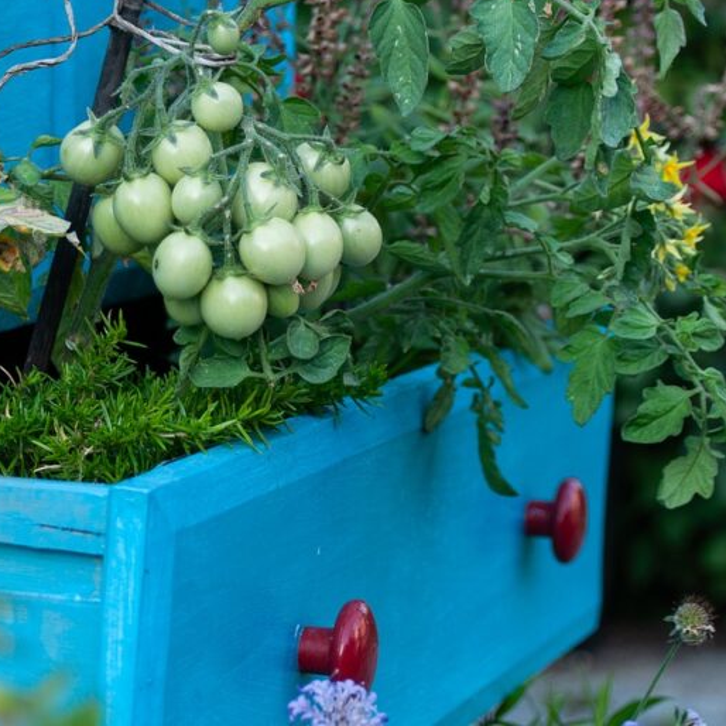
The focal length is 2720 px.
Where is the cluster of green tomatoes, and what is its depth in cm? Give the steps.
Pixel: (223, 209)
Opposite edges: (61, 146), (367, 264)
Span in pixels = √((367 − 61)² + (264 − 146)²) = 328 px
Real span ≈ 14.6 cm
Depth = focal length × real span ÷ span in pixels = 2720 × 14.6 ÷ 328 = 121.1 cm
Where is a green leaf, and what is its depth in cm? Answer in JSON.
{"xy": [401, 50], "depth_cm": 125.8}
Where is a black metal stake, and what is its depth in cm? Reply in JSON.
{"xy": [100, 108], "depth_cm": 131.0}
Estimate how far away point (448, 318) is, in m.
1.424
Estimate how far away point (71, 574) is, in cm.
113.4
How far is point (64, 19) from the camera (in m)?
1.456
